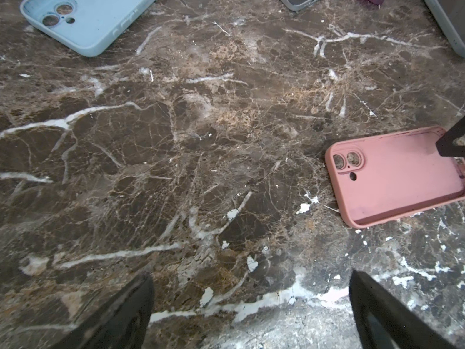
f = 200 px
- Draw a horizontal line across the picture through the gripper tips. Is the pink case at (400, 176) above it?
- Yes
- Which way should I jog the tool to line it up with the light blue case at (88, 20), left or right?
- Left
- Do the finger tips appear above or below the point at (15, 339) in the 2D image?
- Above
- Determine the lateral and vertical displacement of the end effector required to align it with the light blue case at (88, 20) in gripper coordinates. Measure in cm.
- Left 15.7 centimeters, up 12.6 centimeters
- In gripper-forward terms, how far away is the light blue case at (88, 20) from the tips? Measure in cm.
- 17.6 centimeters
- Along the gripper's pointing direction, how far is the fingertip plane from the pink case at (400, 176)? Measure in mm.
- 110 millimeters
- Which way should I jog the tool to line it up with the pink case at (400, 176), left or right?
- Right
